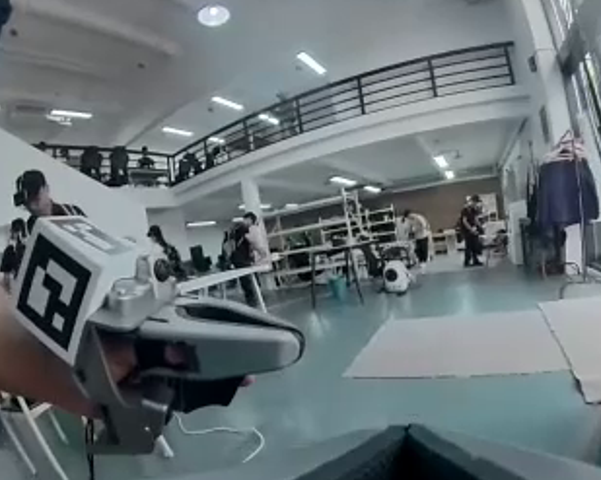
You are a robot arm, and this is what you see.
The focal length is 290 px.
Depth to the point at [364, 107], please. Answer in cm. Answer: 472.1 centimetres
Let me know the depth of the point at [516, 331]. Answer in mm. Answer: 1537 millimetres
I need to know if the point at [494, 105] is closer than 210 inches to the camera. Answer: yes
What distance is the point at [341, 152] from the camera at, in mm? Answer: 5131 millimetres
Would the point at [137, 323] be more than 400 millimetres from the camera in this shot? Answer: no
